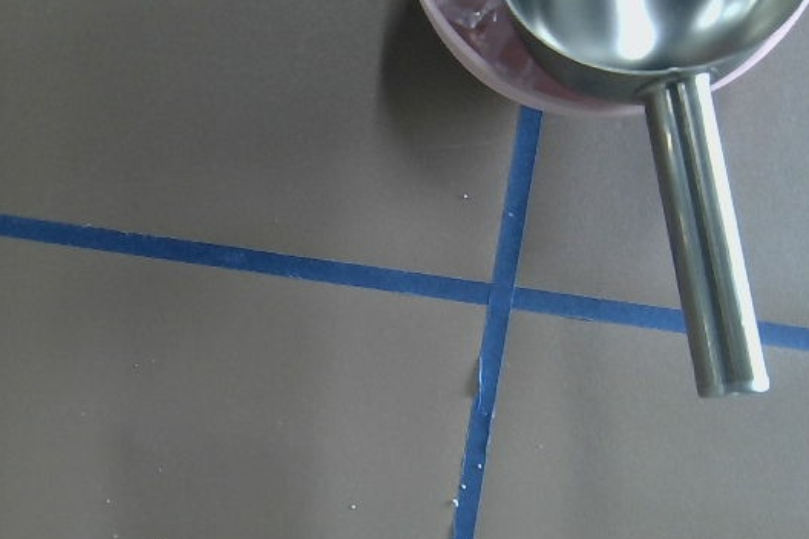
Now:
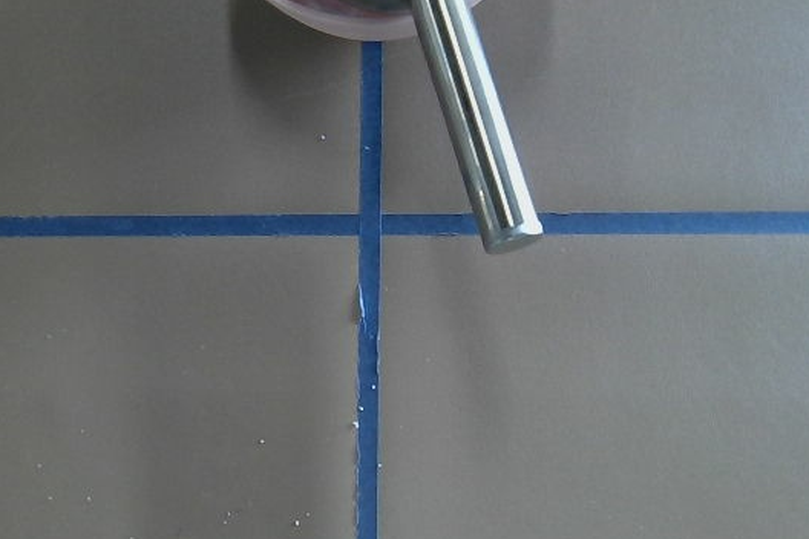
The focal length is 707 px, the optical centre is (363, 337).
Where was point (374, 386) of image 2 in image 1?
[480, 465]
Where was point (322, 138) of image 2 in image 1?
[464, 197]
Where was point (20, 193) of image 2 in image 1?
[125, 206]
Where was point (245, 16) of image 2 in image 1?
[400, 51]
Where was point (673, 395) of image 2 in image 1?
[784, 515]
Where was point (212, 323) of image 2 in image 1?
[317, 376]
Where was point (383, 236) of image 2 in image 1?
[514, 310]
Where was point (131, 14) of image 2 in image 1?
[274, 28]
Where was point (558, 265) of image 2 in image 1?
[691, 367]
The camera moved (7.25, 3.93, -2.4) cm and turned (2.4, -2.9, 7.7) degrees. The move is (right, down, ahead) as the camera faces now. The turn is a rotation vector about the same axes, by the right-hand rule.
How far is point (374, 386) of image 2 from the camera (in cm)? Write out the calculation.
In image 1: (480, 465)
Lens distortion: small
Without the rotation = (480, 465) rotated by (-2.4, 2.9, -7.7) degrees = (537, 478)
Disparity in x = 537 − 374 = 163 px
Pixels from centre = 537 − 363 = 174 px
Depth = (focal length × move right − pixels from centre × move ahead) / disparity = (707 × 7.25 − 174 × (-2.4)) / 163 = (5125.75 − (-417.6)) / 163 = 5543.35 / 163 = 34.0 cm
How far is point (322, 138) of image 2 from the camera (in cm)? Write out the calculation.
In image 1: (464, 197)
Lens distortion: small
Without the rotation = (464, 197) rotated by (-2.4, 2.9, -7.7) degrees = (482, 212)
Disparity in x = 482 − 322 = 160 px
Pixels from centre = 482 − 363 = 119 px
Depth = (focal length × move right − pixels from centre × move ahead) / disparity = (707 × 7.25 − 119 × (-2.4)) / 160 = (5125.75 − (-285.6)) / 160 = 5411.35 / 160 = 33.8 cm
